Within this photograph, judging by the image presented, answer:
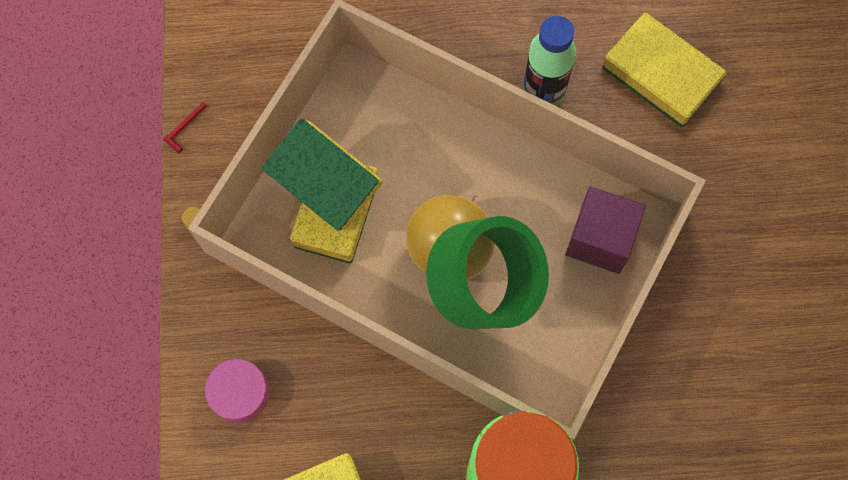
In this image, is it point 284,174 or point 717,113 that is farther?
point 717,113

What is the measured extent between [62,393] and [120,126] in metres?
0.512

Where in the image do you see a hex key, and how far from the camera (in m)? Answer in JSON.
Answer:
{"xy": [181, 127], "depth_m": 1.050}

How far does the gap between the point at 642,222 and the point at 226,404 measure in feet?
1.379

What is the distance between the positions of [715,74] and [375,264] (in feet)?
1.232

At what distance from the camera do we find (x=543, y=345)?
3.231ft

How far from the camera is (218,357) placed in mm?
989

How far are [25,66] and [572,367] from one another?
149.9cm

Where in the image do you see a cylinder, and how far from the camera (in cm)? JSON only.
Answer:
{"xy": [237, 390], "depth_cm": 95.5}

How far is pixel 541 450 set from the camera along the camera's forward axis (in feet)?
2.670

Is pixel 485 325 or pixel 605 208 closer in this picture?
pixel 485 325

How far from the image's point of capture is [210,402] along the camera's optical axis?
0.953 metres

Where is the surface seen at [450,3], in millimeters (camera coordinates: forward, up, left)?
(1093, 240, -27)

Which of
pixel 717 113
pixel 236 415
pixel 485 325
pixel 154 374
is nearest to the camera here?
pixel 485 325

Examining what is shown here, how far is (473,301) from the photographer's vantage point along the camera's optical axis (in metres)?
0.874

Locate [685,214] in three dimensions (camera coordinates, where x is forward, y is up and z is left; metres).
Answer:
(0.944, 0.022, -0.230)

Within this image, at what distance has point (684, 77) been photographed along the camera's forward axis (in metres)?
1.036

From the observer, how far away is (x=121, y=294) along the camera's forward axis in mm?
1946

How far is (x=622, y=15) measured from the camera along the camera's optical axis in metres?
1.086
